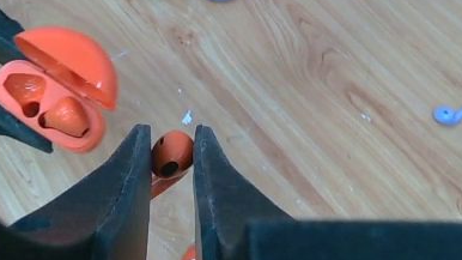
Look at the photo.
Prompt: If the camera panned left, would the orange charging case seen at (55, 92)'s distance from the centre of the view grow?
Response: No

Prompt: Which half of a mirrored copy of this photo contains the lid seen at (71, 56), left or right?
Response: Right

